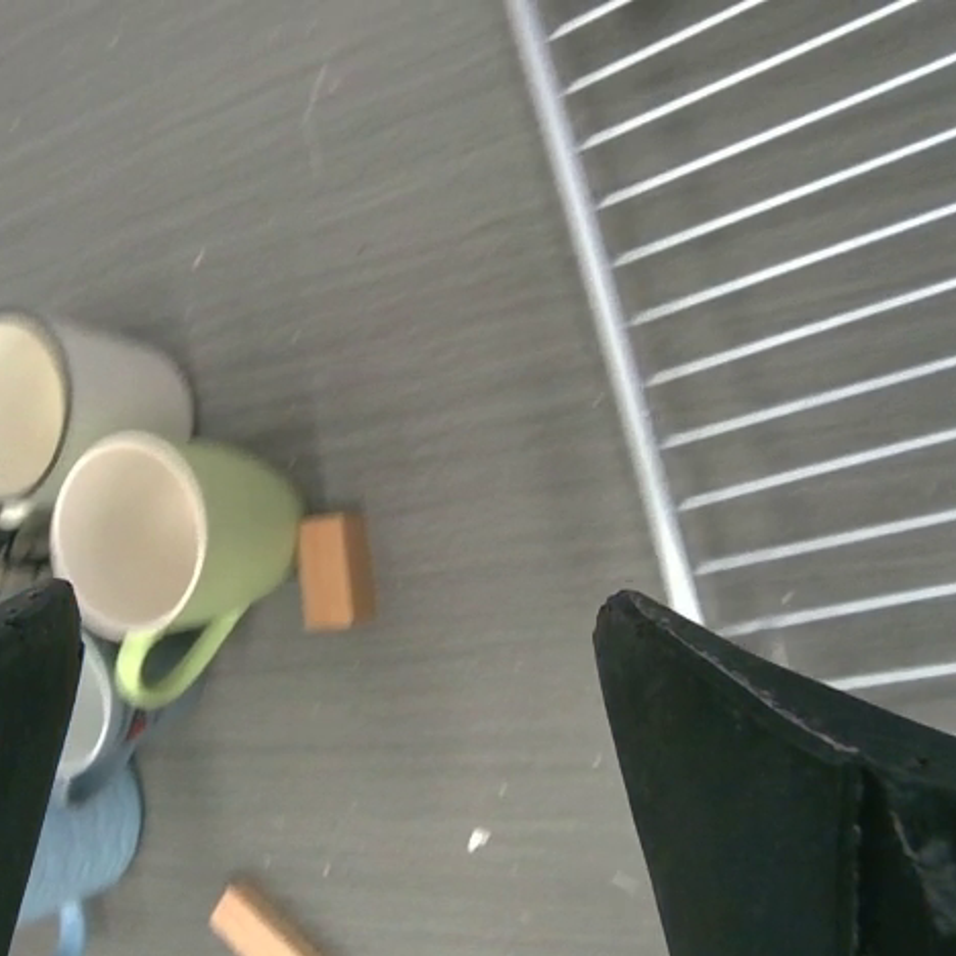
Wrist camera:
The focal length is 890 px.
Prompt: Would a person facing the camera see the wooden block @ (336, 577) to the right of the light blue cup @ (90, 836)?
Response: no

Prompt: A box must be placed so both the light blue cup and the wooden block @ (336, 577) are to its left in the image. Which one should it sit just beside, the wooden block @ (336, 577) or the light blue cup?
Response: the wooden block

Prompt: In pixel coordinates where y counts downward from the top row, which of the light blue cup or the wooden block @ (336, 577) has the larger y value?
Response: the light blue cup

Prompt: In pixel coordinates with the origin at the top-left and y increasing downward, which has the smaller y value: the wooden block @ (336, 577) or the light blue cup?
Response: the wooden block

